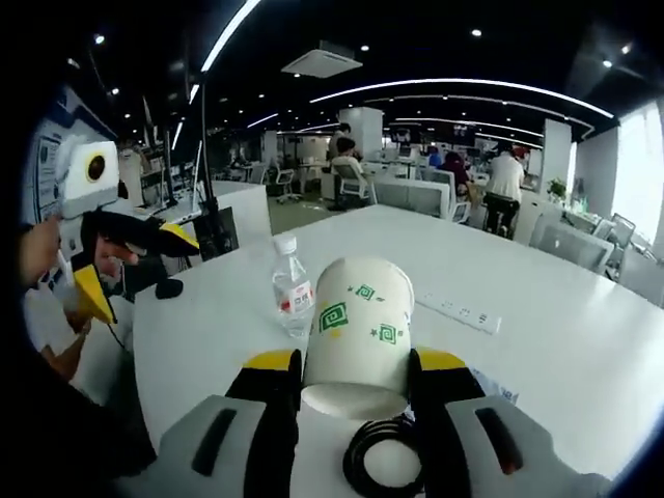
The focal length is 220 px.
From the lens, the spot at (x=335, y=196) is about 3.714 meters away.
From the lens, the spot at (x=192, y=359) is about 0.285 meters away.
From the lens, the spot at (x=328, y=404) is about 0.095 meters away.
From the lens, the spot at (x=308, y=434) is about 0.207 meters away.
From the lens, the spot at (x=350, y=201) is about 3.205 meters away.
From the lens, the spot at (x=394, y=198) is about 1.139 meters away.
